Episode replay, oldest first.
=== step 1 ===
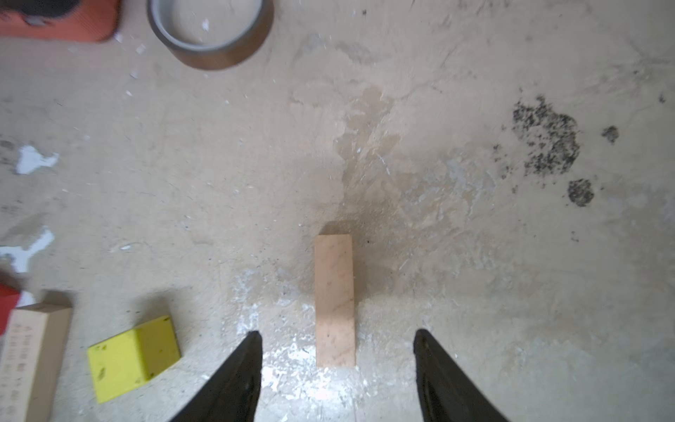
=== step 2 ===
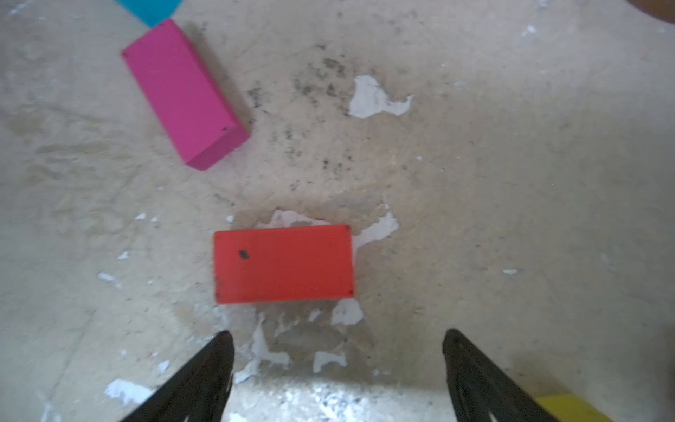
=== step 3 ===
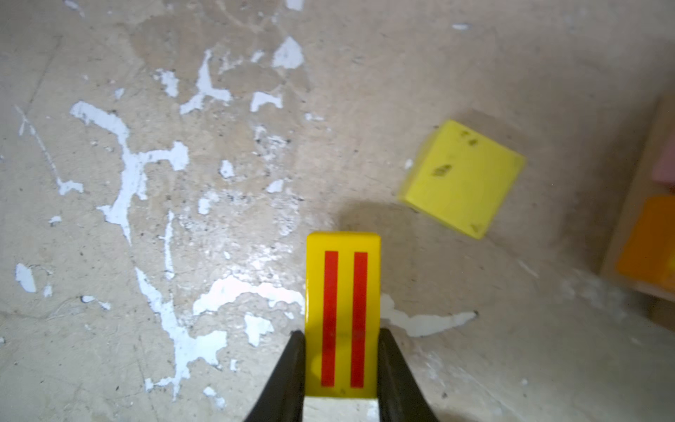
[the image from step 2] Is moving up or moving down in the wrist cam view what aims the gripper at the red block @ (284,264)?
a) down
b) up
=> b
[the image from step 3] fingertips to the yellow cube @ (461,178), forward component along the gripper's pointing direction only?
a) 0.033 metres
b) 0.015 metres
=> b
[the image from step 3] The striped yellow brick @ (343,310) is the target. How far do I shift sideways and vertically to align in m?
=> Right 0.003 metres and up 0.018 metres
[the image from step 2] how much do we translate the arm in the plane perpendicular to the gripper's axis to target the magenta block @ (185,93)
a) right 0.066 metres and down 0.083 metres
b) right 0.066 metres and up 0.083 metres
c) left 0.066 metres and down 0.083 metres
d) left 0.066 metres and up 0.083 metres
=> d
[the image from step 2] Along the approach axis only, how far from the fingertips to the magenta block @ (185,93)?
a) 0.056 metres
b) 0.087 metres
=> a
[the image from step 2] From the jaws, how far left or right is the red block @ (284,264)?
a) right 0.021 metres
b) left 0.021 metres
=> b
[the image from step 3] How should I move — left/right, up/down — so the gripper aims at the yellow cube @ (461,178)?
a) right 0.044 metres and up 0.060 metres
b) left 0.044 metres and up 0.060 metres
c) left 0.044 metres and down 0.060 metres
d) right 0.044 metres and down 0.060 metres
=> a
